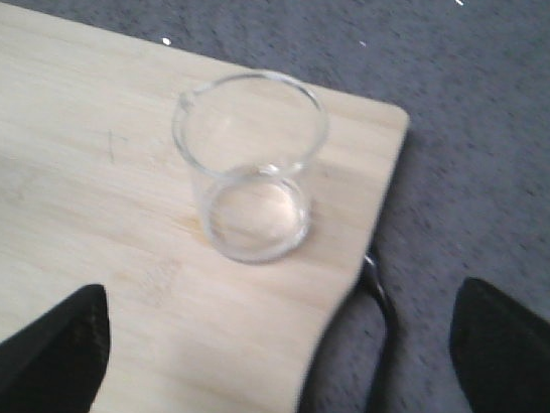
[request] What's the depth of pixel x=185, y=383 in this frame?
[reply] about 169 mm
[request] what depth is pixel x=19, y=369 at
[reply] about 78 mm
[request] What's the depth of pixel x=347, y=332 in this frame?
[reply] about 195 mm
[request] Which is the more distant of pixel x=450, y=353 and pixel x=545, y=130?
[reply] pixel x=545, y=130
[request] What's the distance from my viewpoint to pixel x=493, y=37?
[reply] about 304 mm
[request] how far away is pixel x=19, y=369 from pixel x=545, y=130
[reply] about 265 mm
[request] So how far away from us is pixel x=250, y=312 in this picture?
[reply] about 182 mm
